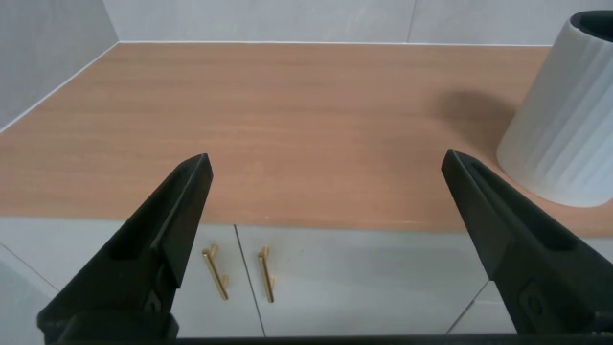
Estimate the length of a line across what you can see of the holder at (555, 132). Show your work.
True size ≈ 19.5 cm
Opposite edges: (555, 41), (555, 201)
Apparent size = 201 - 41 = 160 px
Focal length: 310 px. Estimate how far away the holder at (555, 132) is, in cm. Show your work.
Depth = focal length * true size / apparent size = 310 * 19.5 / 160 = 37.8 cm
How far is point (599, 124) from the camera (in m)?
0.327
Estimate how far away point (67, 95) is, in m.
0.634
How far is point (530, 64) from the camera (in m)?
0.742
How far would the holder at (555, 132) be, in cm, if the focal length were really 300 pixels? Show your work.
Depth = focal length * true size / apparent size = 300 * 19.5 / 160 = 36.6 cm
